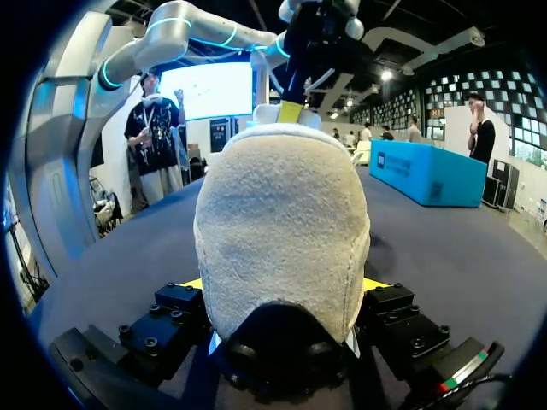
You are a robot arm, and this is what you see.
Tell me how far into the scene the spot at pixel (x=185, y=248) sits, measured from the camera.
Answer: 20.0 centimetres.
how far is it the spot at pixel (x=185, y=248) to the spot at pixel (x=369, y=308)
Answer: 21.1 centimetres.
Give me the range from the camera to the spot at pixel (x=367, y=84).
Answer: 500.4 centimetres.
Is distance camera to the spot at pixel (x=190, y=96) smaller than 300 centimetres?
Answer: Yes.
